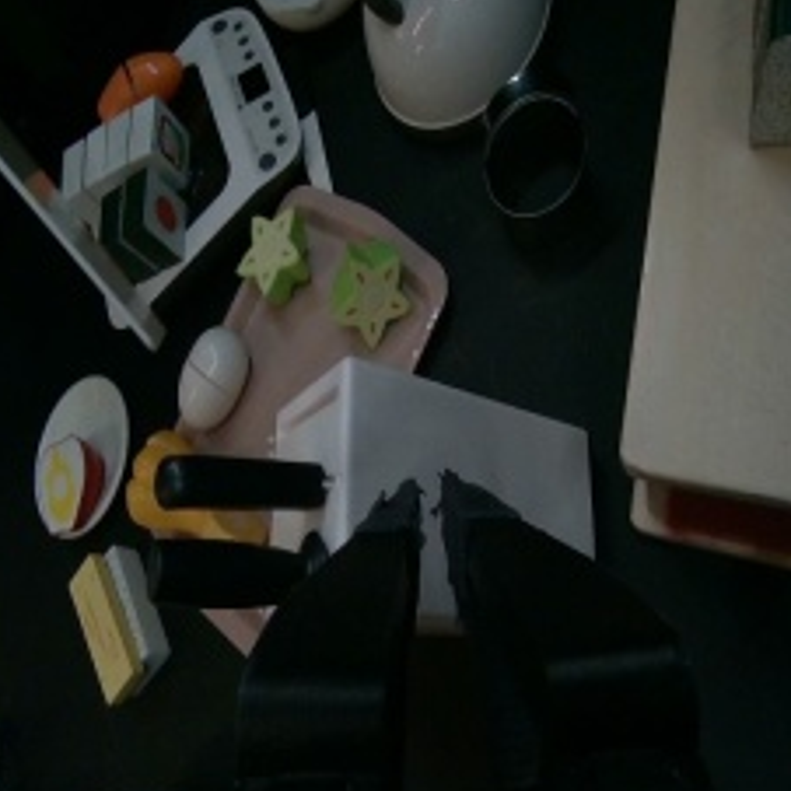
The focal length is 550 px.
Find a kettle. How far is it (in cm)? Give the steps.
Location: (439, 61)
Edges: (372, 61), (526, 61)
Apparent size = 526 − 372 = 154 px
True size ≈ 9.5 cm
Depth = focal length × true size / apparent size = 550 × 9.5 / 154 = 33.9 cm
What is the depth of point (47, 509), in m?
0.411
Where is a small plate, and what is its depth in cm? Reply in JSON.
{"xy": [92, 411], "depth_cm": 43.8}
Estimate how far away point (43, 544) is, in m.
0.443
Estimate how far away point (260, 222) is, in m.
0.367
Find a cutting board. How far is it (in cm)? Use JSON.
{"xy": [740, 386], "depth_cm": 17.1}
